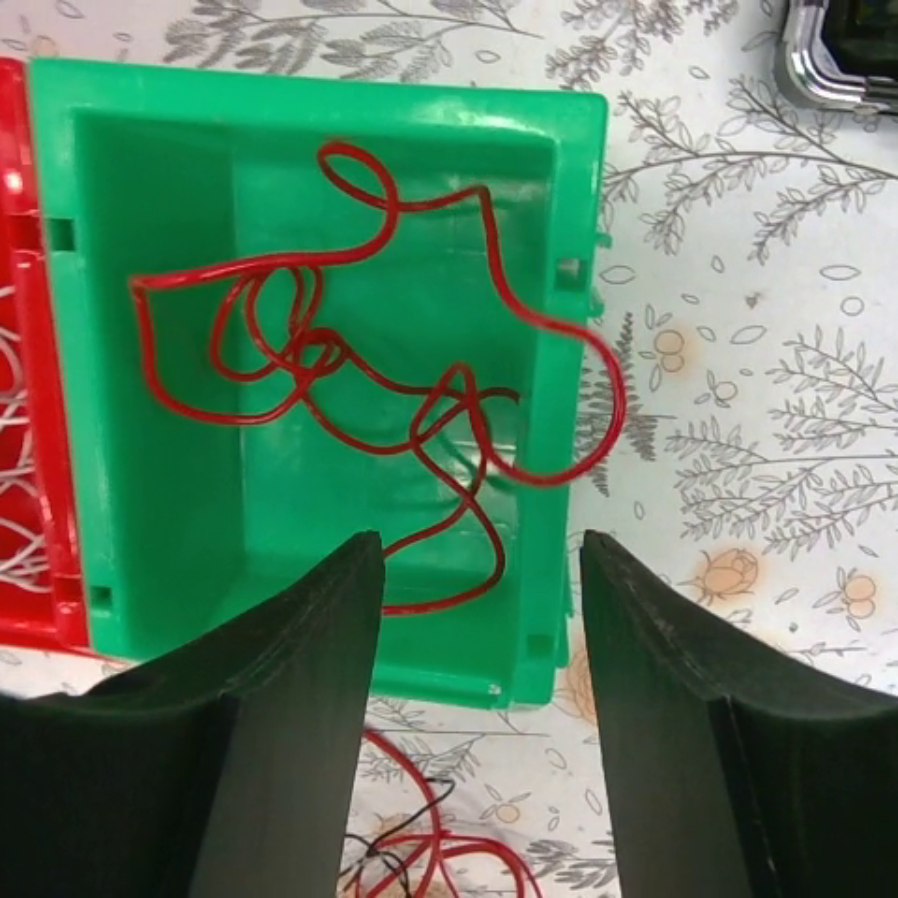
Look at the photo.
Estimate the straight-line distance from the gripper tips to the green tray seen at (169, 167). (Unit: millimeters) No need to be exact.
127
